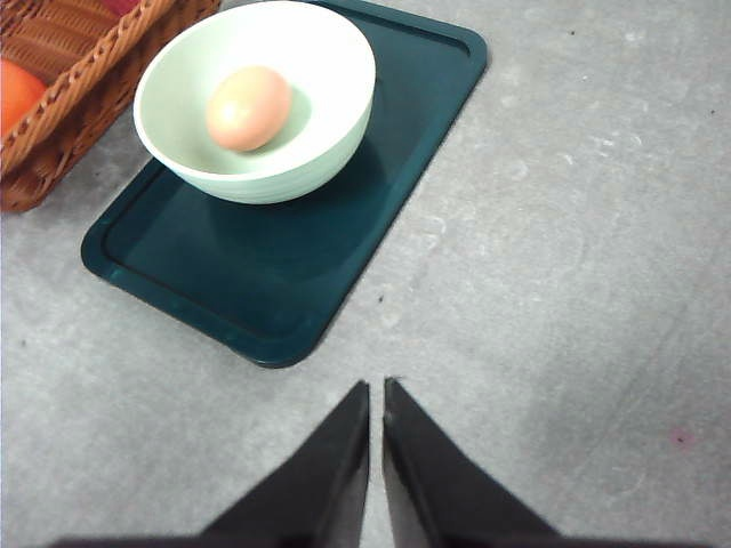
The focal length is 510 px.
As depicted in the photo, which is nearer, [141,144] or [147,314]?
[147,314]

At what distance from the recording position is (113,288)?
0.31 meters

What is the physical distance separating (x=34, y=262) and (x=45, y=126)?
8.9cm

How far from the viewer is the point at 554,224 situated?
297mm

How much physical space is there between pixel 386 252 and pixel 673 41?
0.25 metres

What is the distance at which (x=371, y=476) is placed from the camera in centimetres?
24.4

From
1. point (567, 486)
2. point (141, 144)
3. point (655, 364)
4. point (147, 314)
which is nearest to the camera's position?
point (567, 486)

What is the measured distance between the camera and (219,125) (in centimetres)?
30.5

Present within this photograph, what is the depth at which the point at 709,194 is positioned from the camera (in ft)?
0.97

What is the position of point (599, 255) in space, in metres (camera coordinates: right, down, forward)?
(0.123, -0.010, 0.286)

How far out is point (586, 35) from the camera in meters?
0.36

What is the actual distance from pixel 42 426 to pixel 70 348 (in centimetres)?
4.3

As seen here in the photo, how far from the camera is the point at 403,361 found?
0.27m

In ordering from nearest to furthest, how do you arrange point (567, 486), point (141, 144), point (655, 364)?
point (567, 486) → point (655, 364) → point (141, 144)

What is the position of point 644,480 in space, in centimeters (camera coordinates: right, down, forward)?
(12.2, 9.4, 23.4)

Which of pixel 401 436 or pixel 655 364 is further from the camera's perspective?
pixel 655 364

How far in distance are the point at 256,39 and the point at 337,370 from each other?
0.21 meters

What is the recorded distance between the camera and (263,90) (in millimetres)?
301

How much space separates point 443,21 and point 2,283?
13.49 inches

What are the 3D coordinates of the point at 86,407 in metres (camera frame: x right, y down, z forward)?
(-0.153, 0.071, 0.274)

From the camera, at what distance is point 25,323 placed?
11.82 inches

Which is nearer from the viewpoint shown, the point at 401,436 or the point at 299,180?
the point at 401,436

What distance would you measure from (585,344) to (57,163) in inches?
13.20
